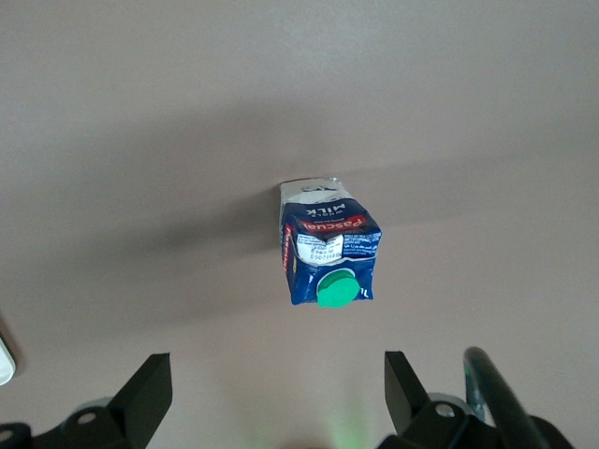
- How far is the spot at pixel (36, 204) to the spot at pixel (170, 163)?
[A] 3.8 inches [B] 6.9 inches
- B
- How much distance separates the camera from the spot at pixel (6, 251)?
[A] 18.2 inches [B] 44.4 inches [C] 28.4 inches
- A
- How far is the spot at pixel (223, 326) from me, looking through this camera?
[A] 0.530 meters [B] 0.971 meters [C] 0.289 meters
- A
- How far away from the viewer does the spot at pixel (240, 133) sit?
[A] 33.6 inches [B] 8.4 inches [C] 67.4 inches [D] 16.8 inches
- D
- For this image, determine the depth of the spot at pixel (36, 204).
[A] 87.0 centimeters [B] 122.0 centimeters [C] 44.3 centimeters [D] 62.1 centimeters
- C
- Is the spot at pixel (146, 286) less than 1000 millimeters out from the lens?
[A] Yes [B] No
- A
